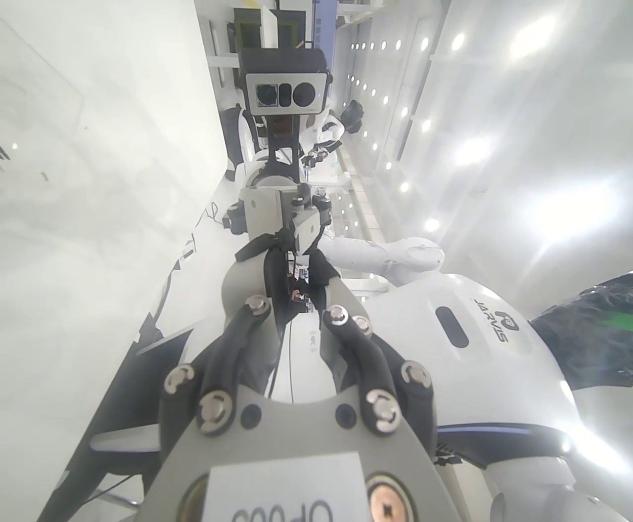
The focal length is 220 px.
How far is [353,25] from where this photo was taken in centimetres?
546.1

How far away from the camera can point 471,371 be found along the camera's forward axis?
1.012 ft

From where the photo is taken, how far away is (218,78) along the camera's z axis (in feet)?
7.13

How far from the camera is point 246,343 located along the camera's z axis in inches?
3.21

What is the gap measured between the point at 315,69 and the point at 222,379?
0.745 feet

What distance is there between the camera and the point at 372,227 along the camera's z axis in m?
5.69

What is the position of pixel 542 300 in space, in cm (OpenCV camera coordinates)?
(335.1, 57.7, 310.0)

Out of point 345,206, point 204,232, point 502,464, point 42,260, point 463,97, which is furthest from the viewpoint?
point 345,206

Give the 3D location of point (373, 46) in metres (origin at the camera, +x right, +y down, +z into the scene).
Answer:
(1.723, -5.296, 5.493)

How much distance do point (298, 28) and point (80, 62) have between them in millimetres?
3110

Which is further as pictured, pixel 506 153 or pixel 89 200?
pixel 506 153

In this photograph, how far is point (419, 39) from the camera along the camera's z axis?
465.3 centimetres

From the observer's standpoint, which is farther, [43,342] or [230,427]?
[43,342]

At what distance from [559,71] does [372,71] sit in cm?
404.5

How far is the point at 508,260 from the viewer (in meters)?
3.50

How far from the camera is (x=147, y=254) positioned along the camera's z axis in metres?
0.34

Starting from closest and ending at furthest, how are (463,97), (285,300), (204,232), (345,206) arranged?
(285,300) → (204,232) → (463,97) → (345,206)

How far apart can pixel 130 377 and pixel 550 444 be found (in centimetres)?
80.2

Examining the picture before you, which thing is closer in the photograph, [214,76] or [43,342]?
[43,342]

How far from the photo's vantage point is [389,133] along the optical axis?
5777mm

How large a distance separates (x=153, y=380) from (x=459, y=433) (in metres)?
0.62

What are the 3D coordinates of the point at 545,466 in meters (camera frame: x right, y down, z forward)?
(0.311, 0.268, 0.284)

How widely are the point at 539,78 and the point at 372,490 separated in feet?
16.29
